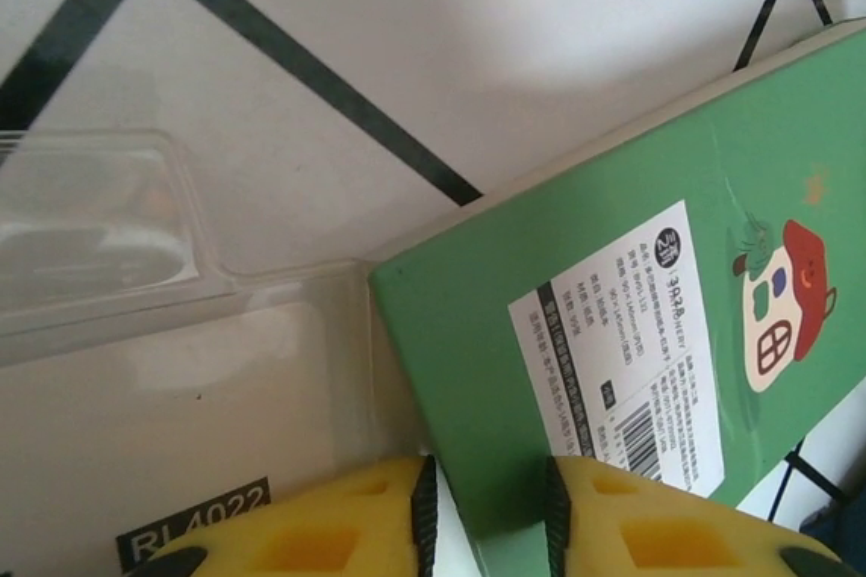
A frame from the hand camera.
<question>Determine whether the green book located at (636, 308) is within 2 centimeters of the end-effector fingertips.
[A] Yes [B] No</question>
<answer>B</answer>
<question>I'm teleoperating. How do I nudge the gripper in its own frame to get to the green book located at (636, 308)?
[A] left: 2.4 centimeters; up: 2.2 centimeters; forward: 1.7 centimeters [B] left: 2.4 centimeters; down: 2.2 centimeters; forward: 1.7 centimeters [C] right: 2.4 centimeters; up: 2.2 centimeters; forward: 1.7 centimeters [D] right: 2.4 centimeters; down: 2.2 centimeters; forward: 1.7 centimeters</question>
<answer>C</answer>
